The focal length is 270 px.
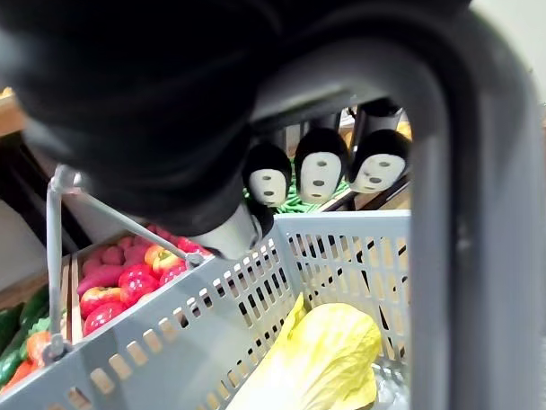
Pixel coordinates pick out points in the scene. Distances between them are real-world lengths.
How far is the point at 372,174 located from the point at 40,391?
0.281m

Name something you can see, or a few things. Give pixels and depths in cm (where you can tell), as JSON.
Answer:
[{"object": "yellow leafy vegetable", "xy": [319, 363]}, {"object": "handle", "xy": [476, 254], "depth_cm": 4.6}]

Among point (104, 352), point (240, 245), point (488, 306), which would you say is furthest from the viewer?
point (104, 352)

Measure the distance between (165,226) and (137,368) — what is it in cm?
23.7

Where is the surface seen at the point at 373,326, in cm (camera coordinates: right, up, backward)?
(10.4, -12.7, -28.0)

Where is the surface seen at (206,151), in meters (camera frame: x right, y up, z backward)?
(-0.016, 0.012, -0.063)

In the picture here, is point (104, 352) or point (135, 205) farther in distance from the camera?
point (104, 352)

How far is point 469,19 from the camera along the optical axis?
4.3 cm

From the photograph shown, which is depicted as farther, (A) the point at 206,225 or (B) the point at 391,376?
(B) the point at 391,376

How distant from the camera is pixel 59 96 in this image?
0.046m

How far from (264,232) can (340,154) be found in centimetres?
4.7

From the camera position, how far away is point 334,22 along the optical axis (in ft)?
0.169

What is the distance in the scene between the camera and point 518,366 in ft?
0.144

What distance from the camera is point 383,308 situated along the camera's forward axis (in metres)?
0.280

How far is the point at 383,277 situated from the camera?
0.271 meters

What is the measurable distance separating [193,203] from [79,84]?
36 millimetres

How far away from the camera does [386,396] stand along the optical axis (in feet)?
0.933

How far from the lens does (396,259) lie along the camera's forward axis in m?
0.259
